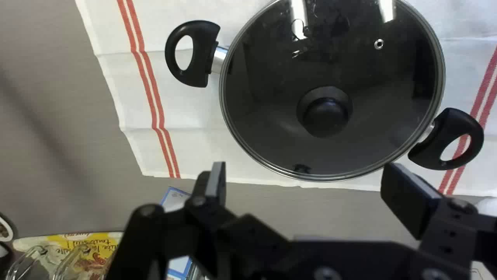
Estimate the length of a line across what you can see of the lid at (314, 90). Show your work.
True size ≈ 24.7 cm
Edge pixels: (220, 90), (442, 90)
Size in pixels = 442 − 220 = 222 px
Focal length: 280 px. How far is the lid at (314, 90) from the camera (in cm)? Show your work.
Depth = focal length × true size ÷ size in pixels = 280 × 24.7 ÷ 222 = 31.2 cm
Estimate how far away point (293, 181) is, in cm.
55.1
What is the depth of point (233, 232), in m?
0.090
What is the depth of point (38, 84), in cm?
52.9
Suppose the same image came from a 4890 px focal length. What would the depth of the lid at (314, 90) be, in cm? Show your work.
Depth = focal length × true size ÷ size in pixels = 4890 × 24.7 ÷ 222 = 544.1 cm
